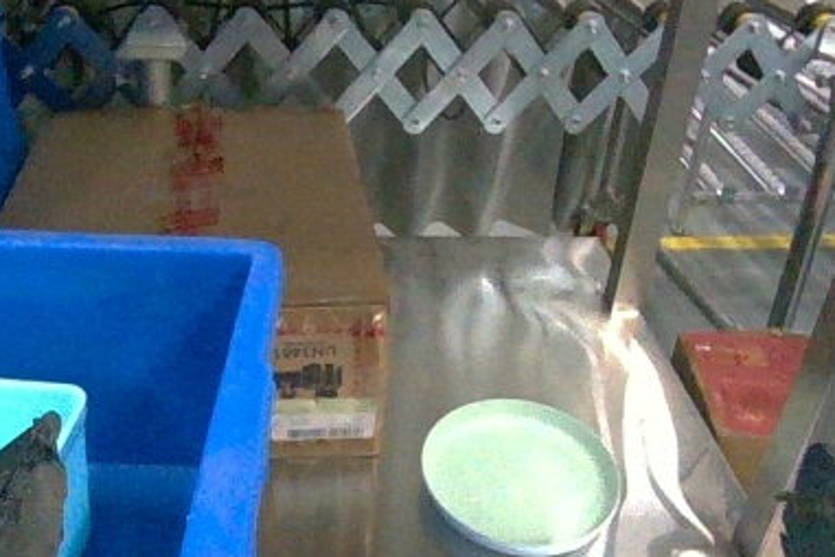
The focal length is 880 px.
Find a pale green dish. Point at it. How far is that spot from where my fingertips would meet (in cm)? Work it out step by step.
Where the fingertips would meet: pixel (421, 460), depth ≈ 10.1 cm
Pale green dish: pixel (522, 479), depth ≈ 83.8 cm
Ahead = object depth - fingertip depth = 83.8 - 10.1 = 73.7 cm
Right of the fingertips ≈ 16.2 cm
Down from the fingertips ≈ 18.5 cm
Distance = √(ahead² + right² + down²) = √(73.7² + 16.2² + 18.5²) = 77.7 cm
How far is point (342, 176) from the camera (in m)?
0.98
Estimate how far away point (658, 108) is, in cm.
94.2
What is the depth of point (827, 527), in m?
0.09
